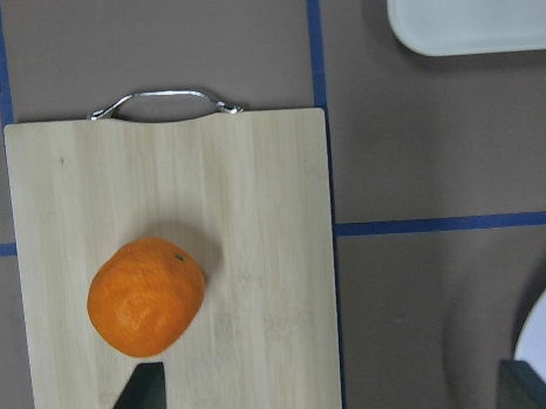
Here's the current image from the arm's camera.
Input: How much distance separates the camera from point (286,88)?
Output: 35.3 centimeters
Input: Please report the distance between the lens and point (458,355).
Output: 38.3 centimeters
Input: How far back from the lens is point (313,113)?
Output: 34.6 centimeters
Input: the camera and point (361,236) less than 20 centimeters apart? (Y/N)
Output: N
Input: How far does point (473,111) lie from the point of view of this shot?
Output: 35.0 centimeters
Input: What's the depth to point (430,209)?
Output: 36.3 centimeters
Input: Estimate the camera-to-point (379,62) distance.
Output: 34.7 centimeters
